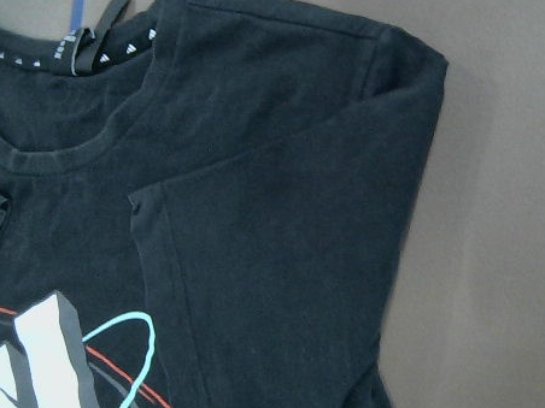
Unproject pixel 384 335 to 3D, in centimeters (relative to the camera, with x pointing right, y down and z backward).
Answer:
(5.6, 6.6, -27.5)

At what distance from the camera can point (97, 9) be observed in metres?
0.388

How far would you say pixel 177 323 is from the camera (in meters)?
0.318

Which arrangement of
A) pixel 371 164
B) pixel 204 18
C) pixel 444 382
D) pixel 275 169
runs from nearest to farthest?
pixel 444 382
pixel 371 164
pixel 275 169
pixel 204 18

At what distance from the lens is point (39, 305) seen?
1.220 ft

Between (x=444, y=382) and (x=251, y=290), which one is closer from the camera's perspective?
(x=444, y=382)

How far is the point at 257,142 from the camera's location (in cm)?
31.6

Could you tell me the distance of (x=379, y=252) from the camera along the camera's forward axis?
0.281 metres

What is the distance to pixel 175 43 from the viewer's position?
1.122 feet

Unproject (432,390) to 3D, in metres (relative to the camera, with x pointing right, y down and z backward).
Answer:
(0.076, 0.090, -0.262)

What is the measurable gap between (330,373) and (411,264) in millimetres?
69

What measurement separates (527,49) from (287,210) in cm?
14.4

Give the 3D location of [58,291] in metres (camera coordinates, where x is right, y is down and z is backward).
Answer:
(-0.136, 0.056, -0.367)

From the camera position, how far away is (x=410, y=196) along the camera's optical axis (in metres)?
0.277

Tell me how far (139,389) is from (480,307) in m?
0.199

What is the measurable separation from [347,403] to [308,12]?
0.689ft

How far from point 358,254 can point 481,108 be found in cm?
9.5

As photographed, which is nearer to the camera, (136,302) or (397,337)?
(397,337)

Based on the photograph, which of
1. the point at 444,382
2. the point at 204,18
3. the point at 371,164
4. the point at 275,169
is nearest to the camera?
the point at 444,382

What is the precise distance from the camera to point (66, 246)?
0.370 metres

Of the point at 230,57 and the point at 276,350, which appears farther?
the point at 230,57

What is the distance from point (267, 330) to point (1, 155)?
0.775 feet

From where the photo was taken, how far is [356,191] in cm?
28.9
